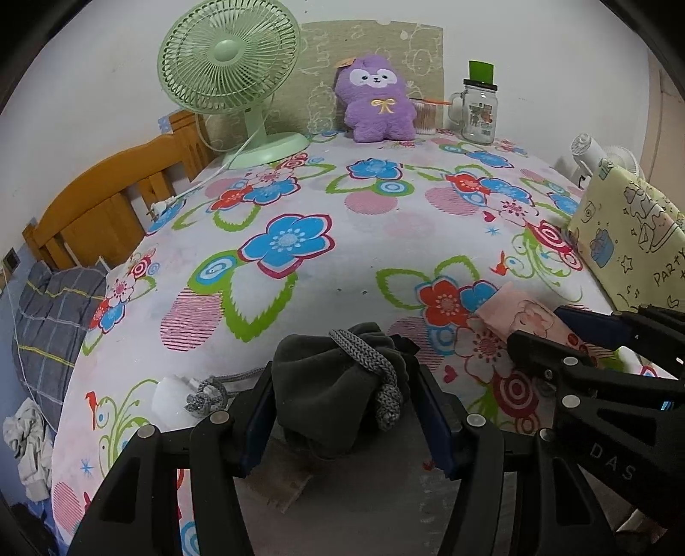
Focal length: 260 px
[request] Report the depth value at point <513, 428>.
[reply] Depth: 10.2 centimeters.
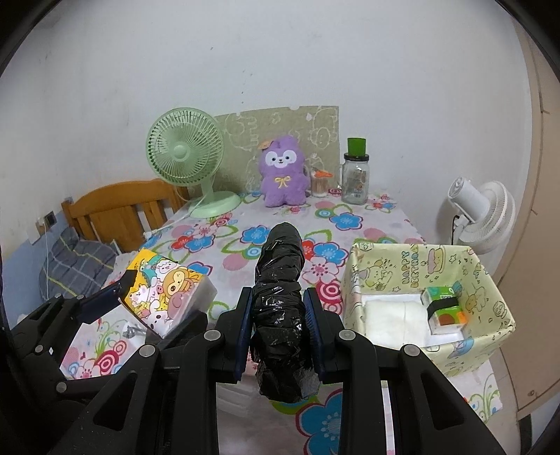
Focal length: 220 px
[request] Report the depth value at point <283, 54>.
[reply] Depth: 48.4 centimeters.
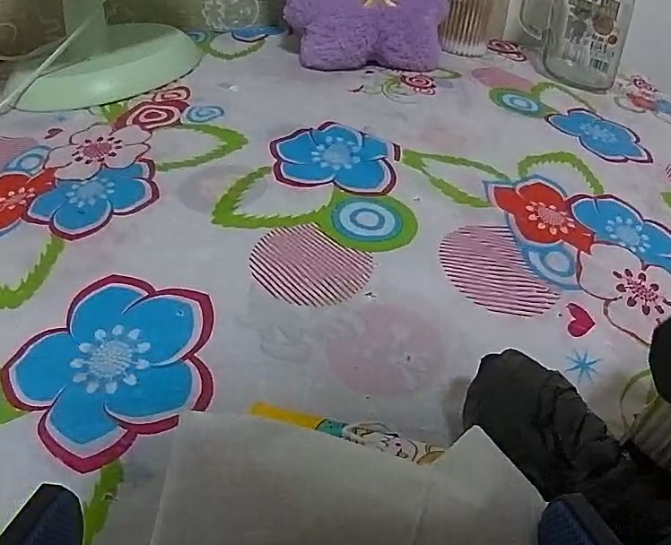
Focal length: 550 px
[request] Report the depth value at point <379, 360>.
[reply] Depth: 20.4 centimeters.
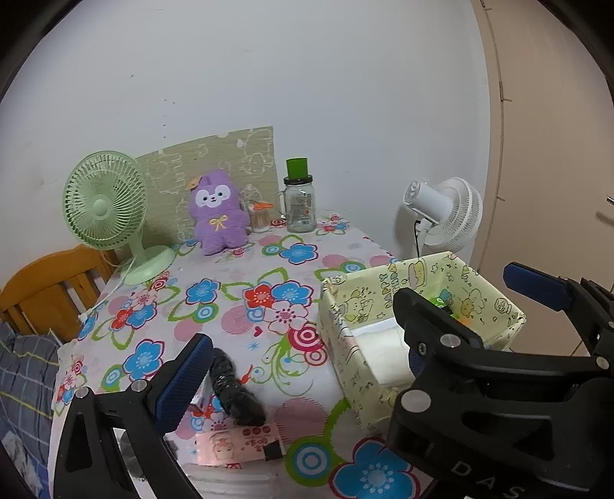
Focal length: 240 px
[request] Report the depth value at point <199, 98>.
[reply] Depth: 45.9 centimeters.
